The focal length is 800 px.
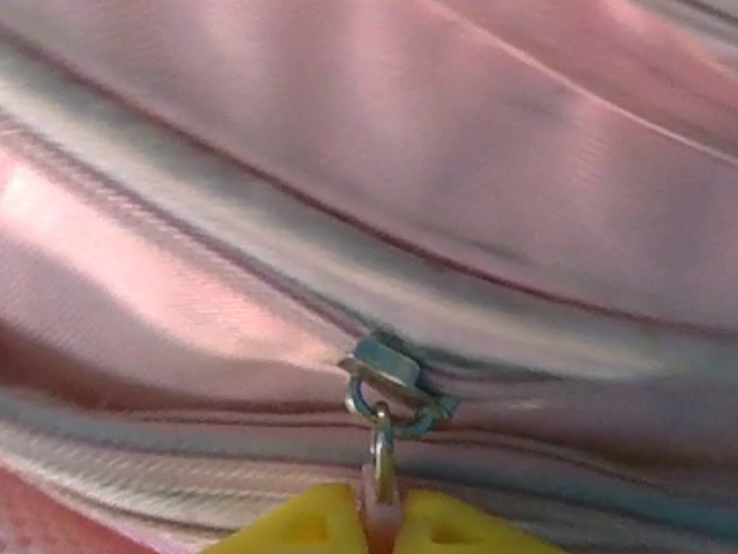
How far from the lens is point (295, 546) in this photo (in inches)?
3.09

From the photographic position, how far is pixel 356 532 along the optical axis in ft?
0.271

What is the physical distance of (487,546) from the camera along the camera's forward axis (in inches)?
3.05

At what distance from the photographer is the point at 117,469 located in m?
0.127

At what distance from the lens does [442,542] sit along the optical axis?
8.0cm

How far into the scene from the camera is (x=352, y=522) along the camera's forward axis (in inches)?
3.33
